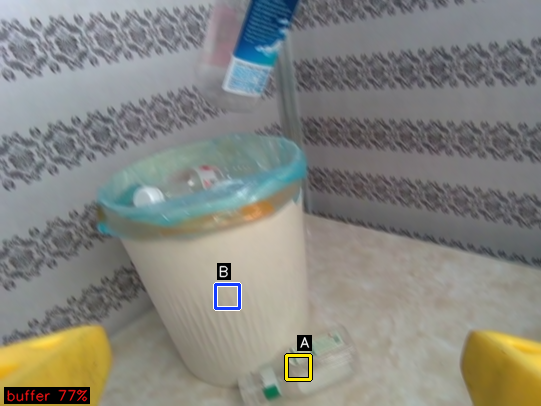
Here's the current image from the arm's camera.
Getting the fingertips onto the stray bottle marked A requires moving 0.02 meters to the right, 0.31 meters down and 0.26 meters forward.
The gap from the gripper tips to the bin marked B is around 0.35 meters.
